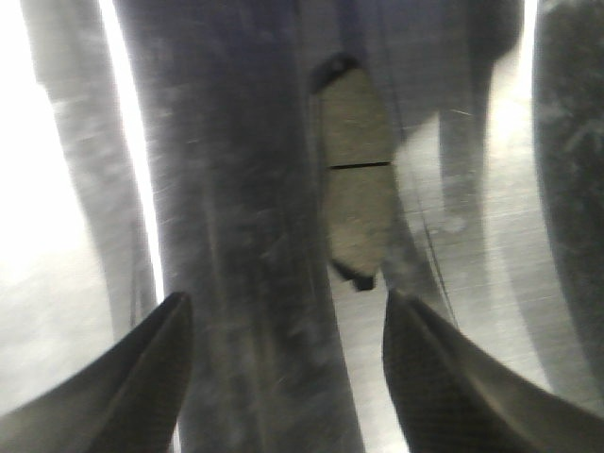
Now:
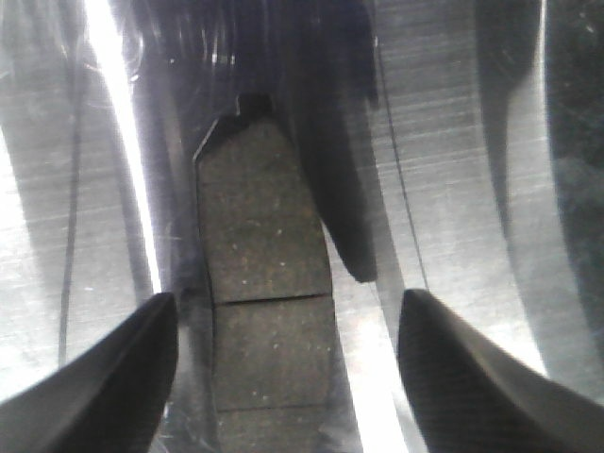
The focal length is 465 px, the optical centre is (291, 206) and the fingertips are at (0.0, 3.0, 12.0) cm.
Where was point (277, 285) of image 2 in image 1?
[363, 156]
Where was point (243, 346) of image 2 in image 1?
[343, 191]
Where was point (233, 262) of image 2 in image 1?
[338, 143]
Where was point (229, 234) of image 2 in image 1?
[336, 127]
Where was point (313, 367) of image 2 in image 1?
[383, 204]
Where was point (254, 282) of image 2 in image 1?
[350, 154]
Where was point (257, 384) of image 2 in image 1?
[351, 212]
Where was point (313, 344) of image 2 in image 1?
[383, 190]
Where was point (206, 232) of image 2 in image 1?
[323, 125]
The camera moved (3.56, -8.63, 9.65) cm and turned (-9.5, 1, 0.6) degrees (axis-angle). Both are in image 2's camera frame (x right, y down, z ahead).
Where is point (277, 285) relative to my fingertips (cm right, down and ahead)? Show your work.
Same point in image 1: (363, 156)
Lens distortion: small
Corrected for the turn = (363, 156) rotated by (9.5, -1, -0.6) degrees = (356, 75)
Parallax in y = 75 - 285 = -210 px
Pixels from centre = 75 - 206 = -131 px
Depth = (focal length * move down - pixels from centre * move ahead) / parallax = (465 * (-8.63) - (-131) * 9.65) / (-210) = (-4012.95 - (-1264.15)) / (-210) = -2748.8 / (-210) = 13.1 cm
Right of the camera = (x - centre x) * depth / focal length = (277 - 291) * 13.1 / 465 = -0.4 cm
Down from the camera = (y - centre y) * depth / focal length = (285 - 206) * 13.1 / 465 = 2.2 cm
Offset = (right, down, depth) - fingertips = (-0.4, 2.2, 13.1) - (0.0, 3.0, 12.0) = (-0.4, -0.8, 1.1) cm
Is that point where the fingertips would close? maybe
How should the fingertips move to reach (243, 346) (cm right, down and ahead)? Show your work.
Same point in image 1: (343, 191)
Lens distortion: small
Corrected for the turn = (343, 191) rotated by (9.5, -1, -0.6) degrees = (335, 112)
Parallax in y = 112 - 346 = -234 px
Pixels from centre = 112 - 206 = -94 px
Depth = (focal length * move down - pixels from centre * move ahead) / parallax = (465 * (-8.63) - (-94) * 9.65) / (-234) = (-4012.95 - (-907.1)) / (-234) = -3105.85 / (-234) = 13.3 cm
Right of the camera = (x - centre x) * depth / focal length = (243 - 291) * 13.3 / 465 = -1.4 cm
Down from the camera = (y - centre y) * depth / focal length = (346 - 206) * 13.3 / 465 = 4.0 cm
Offset = (right, down, depth) - fingertips = (-1.4, 4.0, 13.3) - (0.0, 3.0, 12.0) = (-1.4, 1.0, 1.3) cm
Is that point where the fingertips would close? maybe
